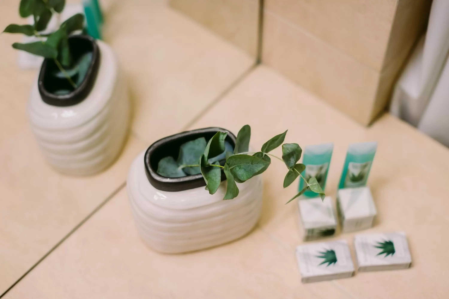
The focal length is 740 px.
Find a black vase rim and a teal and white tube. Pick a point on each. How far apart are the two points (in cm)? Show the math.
Black vase rim: pixel (187, 179), depth ≈ 70.0 cm
Teal and white tube: pixel (316, 165), depth ≈ 75.8 cm
Offset across the image ≈ 13.0 cm
Depth offset = 75.8 - 70.0 = 5.8 cm
Distance = √(offset across the image² + depth offset²) = √(13.0² + 5.8²) = 14.2 cm
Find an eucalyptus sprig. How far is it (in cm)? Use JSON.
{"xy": [238, 162], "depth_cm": 67.9}
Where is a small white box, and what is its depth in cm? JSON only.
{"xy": [324, 261], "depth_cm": 74.3}
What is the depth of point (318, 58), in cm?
84.8
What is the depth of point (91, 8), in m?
0.896
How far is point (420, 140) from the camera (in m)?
0.842
